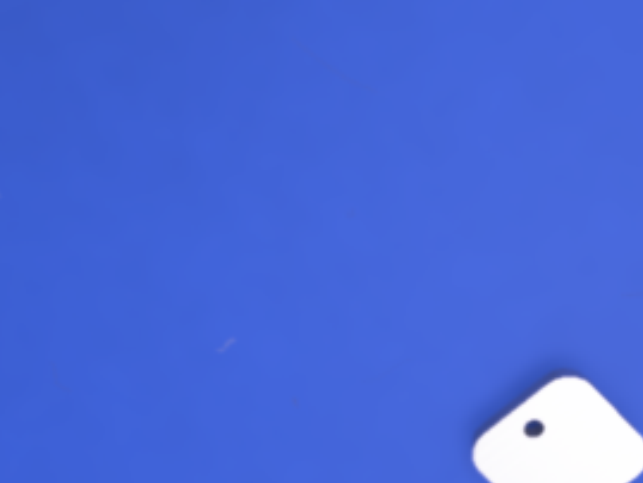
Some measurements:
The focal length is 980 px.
Prompt: distance camera pixel (407, 247)
Response: 0.157 m

Prompt: How far does the key at pixel (577, 467) lie from the point of view of this shot?
Response: 0.168 m

Prompt: Please tell me the depth of pixel (53, 340) as seen from the camera.
Response: 0.164 m

Prompt: What's the z-distance of pixel (390, 424) from the camera?
Response: 0.169 m

Prompt: Give me the depth of pixel (637, 235).
Response: 0.156 m

Prompt: Can you tell how far pixel (302, 8) is from the camera?
Response: 0.144 m

